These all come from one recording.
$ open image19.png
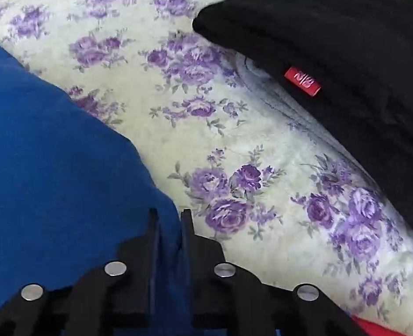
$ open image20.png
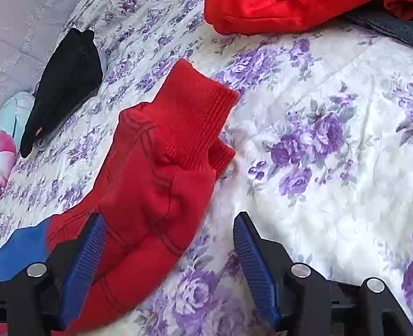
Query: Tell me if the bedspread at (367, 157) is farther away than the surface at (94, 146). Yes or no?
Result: no
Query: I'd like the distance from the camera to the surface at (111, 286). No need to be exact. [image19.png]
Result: 0.07 metres
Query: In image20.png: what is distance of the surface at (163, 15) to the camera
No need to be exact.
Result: 0.48 metres
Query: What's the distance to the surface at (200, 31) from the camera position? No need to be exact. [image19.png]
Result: 0.18 metres
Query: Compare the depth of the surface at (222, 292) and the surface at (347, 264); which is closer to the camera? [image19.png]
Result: the surface at (222, 292)
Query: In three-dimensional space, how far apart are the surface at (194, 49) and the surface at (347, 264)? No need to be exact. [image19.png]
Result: 0.19 metres
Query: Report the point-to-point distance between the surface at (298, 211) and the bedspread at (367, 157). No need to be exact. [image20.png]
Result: 0.04 metres
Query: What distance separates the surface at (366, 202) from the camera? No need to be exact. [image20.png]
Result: 0.09 metres
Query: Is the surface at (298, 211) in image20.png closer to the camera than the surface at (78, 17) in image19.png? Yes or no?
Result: yes
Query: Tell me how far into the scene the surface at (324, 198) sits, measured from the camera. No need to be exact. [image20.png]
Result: 0.11 metres
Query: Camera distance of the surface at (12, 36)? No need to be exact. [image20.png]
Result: 0.68 metres
